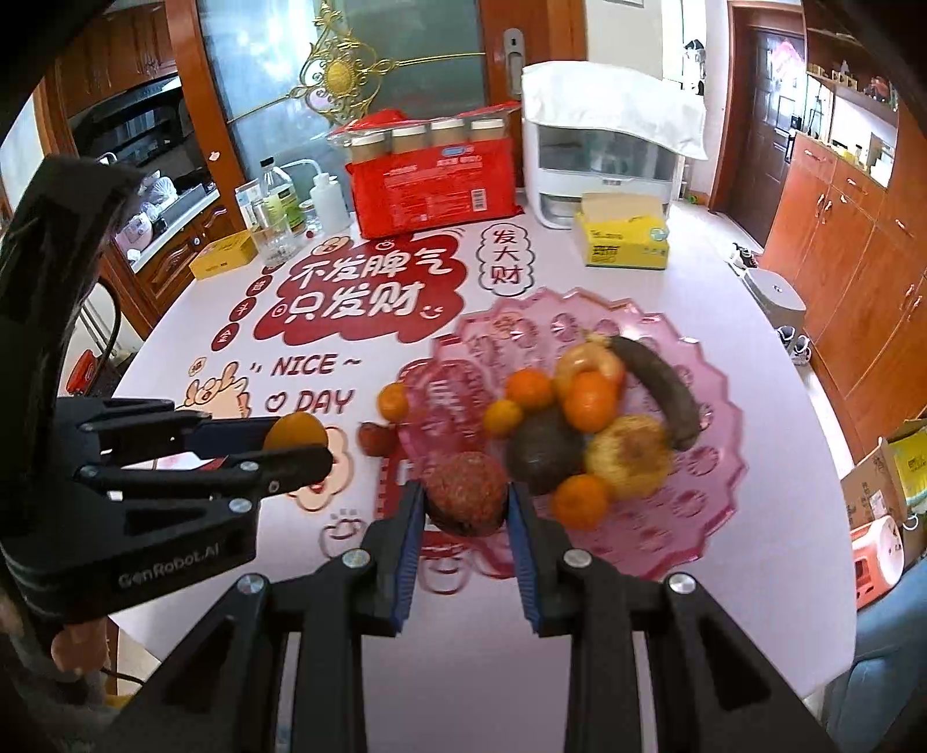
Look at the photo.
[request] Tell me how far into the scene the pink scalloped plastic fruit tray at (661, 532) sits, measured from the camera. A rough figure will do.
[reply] 0.21 m
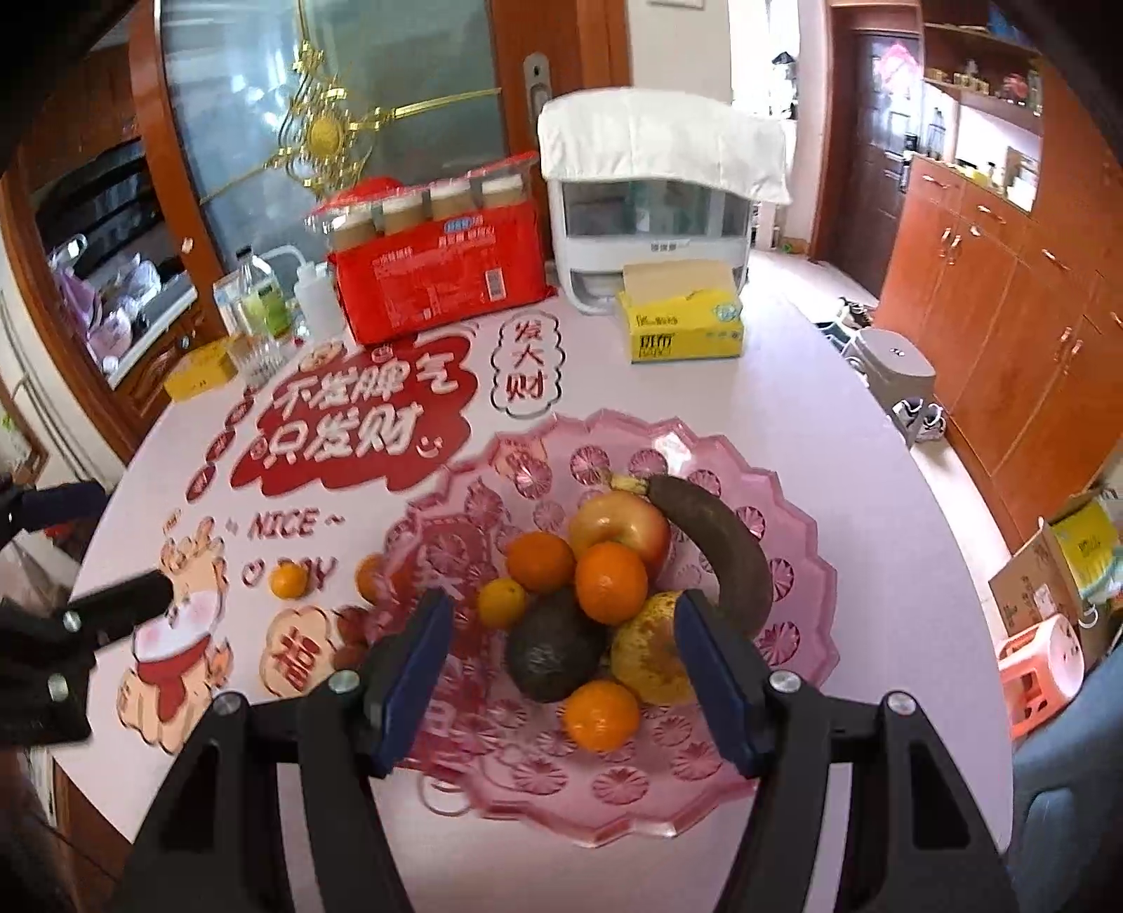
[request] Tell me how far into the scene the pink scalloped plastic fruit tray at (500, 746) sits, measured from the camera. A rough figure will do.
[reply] 0.20 m
